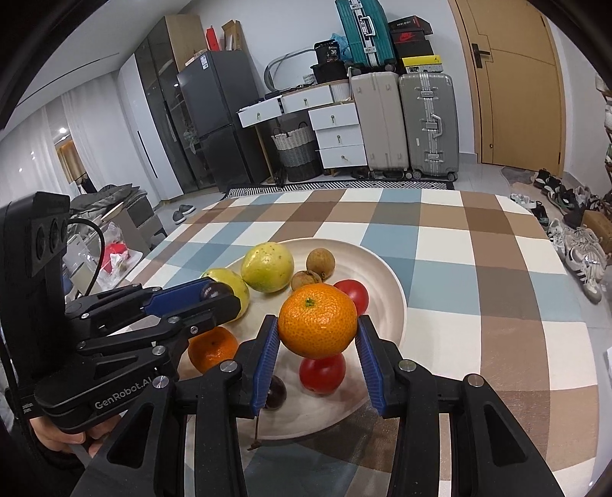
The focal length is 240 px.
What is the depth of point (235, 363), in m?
0.079
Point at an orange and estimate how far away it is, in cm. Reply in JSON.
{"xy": [317, 320], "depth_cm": 10.8}
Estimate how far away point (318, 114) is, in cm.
136.9
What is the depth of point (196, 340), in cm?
15.5
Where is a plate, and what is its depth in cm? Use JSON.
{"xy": [306, 413], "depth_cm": 13.1}
